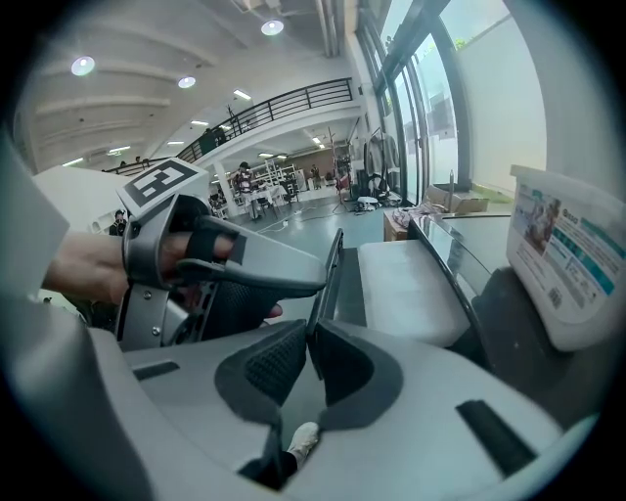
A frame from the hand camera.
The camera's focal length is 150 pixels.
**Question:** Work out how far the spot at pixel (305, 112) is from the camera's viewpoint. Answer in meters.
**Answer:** 3.40

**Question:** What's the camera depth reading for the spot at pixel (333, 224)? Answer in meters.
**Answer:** 2.52

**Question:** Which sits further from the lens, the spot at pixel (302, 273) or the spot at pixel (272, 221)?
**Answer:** spot at pixel (272, 221)

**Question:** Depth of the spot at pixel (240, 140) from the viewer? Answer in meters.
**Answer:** 3.92

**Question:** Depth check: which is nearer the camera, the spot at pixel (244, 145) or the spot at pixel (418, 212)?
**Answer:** spot at pixel (418, 212)

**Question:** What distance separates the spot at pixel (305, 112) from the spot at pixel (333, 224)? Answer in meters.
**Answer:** 3.70

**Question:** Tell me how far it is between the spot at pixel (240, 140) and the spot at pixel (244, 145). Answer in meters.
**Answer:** 0.21

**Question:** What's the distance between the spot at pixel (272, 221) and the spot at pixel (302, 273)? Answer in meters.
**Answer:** 3.68

